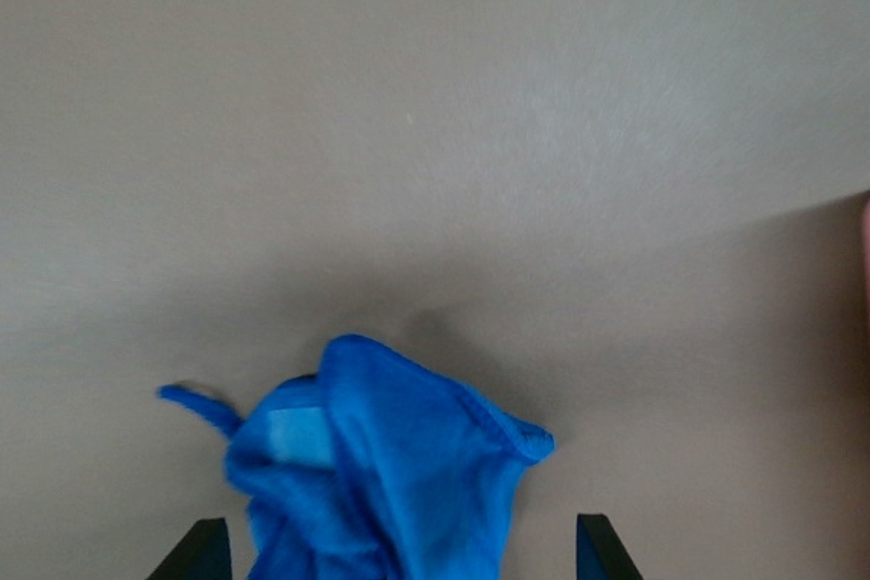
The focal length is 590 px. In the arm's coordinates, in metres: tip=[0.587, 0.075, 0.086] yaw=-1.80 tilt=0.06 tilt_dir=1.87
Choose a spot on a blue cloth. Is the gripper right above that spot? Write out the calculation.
Blue cloth: pixel (380, 469)
Going straight down, the gripper lands at: (417, 462)
Offset right in the picture ≈ -0.012 m
Offset up in the picture ≈ -0.001 m
Picture right, in the arm's axes = (cos(yaw), sin(yaw)) = (cos(-1.80), sin(-1.80)) = (-0.227, -0.974)
Picture up, in the arm's axes = (-sin(yaw), cos(yaw)) = (0.974, -0.227)
Move = offset right * picture right + offset up * picture up = -0.012 * (-0.227, -0.974) + (-0.001) * (0.974, -0.227) = (0.002, 0.012) m
Target = tip + move = (0.587, 0.075) + (0.002, 0.012) = (0.589, 0.087) m
Distance to move = sqrt(0.002^2 + 0.012^2) = 0.012 m
Lined up (within 0.02 m)? 0.012 < 0.02, so yes
